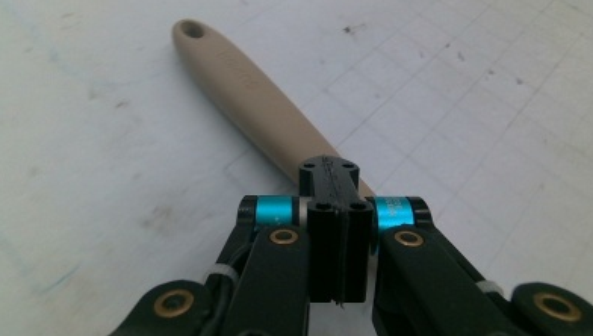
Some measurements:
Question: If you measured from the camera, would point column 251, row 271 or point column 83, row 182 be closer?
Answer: Point column 251, row 271 is nearer.

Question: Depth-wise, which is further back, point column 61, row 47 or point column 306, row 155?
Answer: It would be point column 61, row 47.

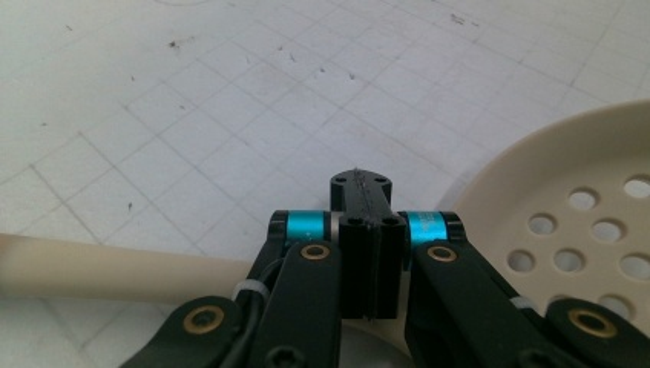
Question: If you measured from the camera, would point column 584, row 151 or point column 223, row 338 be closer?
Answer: Point column 223, row 338 is nearer.

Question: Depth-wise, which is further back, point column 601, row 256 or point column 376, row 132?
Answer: It would be point column 376, row 132.

